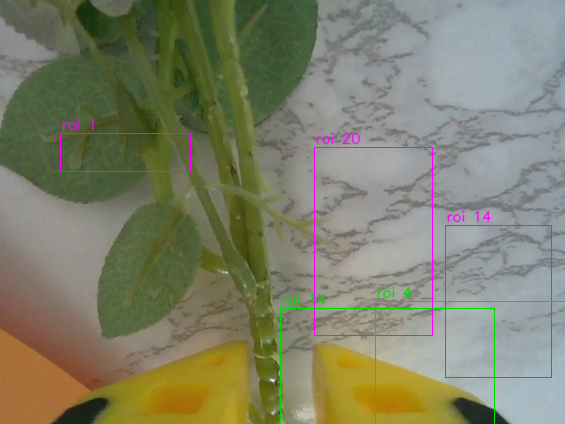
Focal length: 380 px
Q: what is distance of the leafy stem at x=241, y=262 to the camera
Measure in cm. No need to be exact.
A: 8 centimeters.
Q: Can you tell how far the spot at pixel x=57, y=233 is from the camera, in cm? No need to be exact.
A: 9 centimeters.
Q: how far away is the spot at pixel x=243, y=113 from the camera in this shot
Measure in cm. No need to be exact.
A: 7 centimeters.
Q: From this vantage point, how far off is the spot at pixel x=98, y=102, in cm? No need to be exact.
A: 8 centimeters.
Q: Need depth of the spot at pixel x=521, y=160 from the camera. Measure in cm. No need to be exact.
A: 9 centimeters.
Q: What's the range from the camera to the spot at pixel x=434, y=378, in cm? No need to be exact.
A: 10 centimeters.
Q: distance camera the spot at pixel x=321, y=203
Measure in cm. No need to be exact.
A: 9 centimeters.
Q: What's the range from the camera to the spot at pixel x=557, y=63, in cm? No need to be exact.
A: 8 centimeters.
